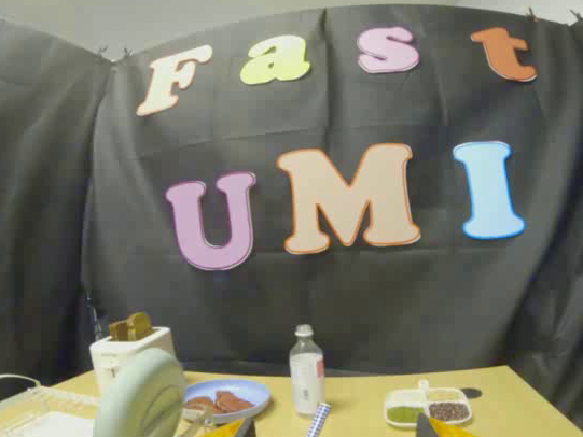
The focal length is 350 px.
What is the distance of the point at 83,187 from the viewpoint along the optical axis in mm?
1113

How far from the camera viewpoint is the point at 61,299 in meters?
0.964

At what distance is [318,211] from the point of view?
39.50 inches

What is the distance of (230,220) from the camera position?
107.2cm

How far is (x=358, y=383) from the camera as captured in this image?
70.7 cm

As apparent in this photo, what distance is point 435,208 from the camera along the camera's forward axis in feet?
2.981

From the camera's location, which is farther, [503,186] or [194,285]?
[194,285]

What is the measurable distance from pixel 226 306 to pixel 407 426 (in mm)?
713

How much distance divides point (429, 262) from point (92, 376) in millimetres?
1014

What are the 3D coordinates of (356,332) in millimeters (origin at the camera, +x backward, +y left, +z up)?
(-923, -177, -361)

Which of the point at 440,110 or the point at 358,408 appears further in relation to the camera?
the point at 440,110

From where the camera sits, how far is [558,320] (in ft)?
2.193

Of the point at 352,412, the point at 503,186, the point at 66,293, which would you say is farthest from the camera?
the point at 66,293

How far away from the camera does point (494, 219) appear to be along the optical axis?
0.830 meters

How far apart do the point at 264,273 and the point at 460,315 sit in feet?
1.874

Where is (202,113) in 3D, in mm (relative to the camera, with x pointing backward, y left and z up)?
(-1137, 309, 419)

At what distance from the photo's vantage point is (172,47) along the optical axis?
47.82 inches

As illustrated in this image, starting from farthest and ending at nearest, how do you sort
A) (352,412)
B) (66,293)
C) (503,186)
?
(66,293)
(503,186)
(352,412)

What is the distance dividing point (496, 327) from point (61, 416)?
1.032 meters

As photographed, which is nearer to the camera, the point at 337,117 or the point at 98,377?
the point at 98,377

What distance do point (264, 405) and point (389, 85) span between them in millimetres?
1049

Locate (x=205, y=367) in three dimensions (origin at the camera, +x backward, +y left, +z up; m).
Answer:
(-1.021, 0.295, -0.532)

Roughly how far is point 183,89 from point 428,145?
862 millimetres
